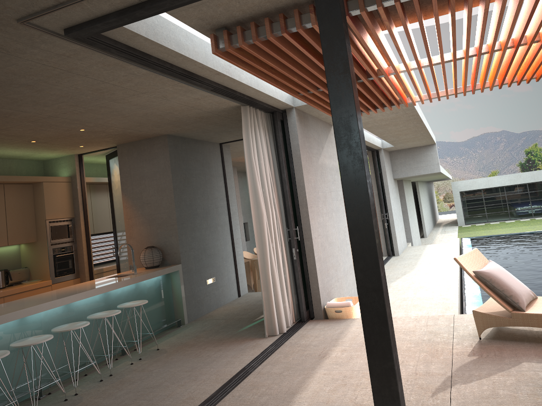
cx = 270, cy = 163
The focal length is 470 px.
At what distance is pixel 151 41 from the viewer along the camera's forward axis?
3597mm

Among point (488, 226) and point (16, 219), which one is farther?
point (488, 226)

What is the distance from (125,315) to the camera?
243 inches

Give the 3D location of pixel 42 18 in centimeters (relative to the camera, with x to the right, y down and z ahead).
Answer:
(-146, -93, 299)

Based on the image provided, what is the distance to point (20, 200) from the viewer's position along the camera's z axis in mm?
7402

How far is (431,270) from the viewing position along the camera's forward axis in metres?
10.8

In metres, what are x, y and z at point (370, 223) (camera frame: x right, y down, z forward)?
(0.47, 0.28, 2.21)

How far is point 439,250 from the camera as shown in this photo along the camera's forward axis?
45.7 ft

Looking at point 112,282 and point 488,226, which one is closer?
point 112,282

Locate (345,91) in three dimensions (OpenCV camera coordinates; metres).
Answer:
(0.36, -0.35, 2.28)

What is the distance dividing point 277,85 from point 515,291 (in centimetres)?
313

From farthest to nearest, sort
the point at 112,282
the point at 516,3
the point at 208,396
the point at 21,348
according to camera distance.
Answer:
the point at 112,282
the point at 21,348
the point at 208,396
the point at 516,3

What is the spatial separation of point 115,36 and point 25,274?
566 centimetres

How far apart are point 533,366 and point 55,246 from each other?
683 cm

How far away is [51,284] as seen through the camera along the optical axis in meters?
7.39

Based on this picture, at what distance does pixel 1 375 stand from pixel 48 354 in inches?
21.7

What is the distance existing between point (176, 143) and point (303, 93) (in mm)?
3217

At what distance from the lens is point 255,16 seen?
11.1ft

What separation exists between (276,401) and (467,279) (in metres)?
6.61

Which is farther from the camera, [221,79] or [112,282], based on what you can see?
[112,282]

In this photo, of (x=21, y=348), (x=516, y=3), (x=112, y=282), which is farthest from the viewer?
(x=112, y=282)

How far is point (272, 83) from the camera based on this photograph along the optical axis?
179 inches

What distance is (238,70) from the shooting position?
501cm
